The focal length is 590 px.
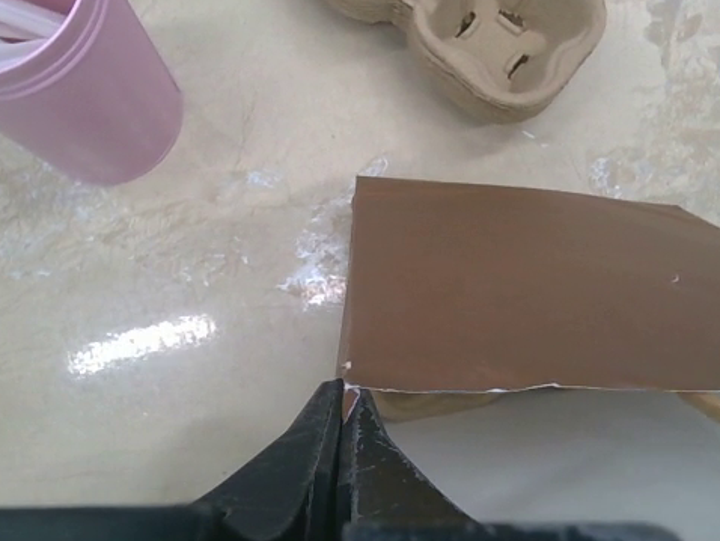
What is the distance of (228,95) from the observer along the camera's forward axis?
0.42 m

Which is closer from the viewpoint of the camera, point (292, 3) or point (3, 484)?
point (3, 484)

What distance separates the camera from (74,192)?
16.02 inches

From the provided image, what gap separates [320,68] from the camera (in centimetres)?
42.6

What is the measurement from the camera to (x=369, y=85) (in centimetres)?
42.5

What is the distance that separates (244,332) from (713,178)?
1.173 ft

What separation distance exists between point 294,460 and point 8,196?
15.47 inches

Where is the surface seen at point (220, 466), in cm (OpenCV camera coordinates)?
(-9.2, 13.0, 38.5)

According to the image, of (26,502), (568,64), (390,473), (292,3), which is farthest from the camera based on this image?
(292,3)

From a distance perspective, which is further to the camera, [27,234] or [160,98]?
[27,234]

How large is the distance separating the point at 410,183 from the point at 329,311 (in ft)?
0.33

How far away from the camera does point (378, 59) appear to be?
428 mm

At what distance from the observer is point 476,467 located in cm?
33.0

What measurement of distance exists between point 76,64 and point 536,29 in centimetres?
28.3

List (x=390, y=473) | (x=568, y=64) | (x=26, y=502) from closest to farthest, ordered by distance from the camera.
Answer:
(x=390, y=473) → (x=568, y=64) → (x=26, y=502)

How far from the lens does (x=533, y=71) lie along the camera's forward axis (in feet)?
1.24

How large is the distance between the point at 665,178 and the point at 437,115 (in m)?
0.17

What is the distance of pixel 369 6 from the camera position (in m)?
0.38

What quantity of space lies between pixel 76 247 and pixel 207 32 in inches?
6.94

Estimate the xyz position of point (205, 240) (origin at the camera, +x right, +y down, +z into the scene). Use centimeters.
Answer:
(-10.5, -2.0, 40.6)

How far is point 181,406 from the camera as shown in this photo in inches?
15.34

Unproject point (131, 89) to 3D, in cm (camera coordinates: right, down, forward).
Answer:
(-12.6, -9.9, 33.2)

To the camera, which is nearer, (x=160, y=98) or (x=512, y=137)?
(x=160, y=98)
